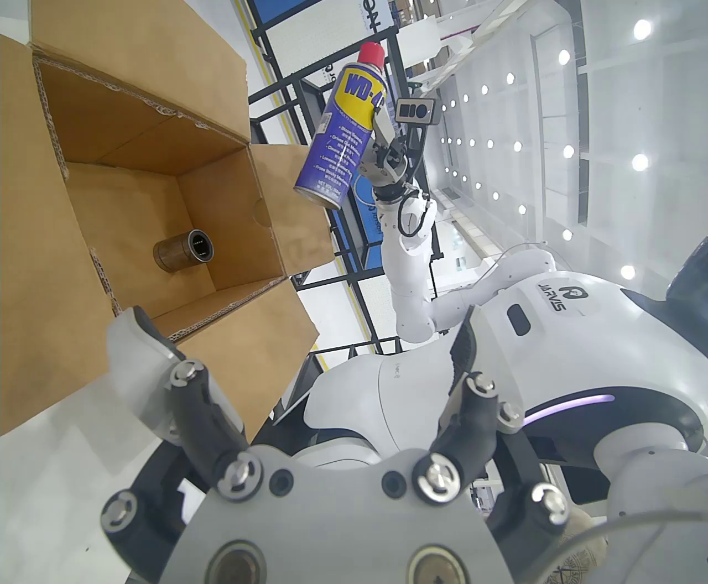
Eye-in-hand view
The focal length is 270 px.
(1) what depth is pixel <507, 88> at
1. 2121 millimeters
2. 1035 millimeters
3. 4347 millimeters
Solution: 3
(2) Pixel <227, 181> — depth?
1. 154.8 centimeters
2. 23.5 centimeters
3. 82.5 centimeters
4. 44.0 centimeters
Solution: 4
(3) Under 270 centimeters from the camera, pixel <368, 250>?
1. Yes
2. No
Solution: 1
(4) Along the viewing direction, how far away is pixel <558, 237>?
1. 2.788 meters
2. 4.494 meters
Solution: 2
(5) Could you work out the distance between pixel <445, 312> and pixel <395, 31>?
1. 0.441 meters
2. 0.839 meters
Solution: 2
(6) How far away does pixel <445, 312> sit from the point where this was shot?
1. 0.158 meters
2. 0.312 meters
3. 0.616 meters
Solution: 3
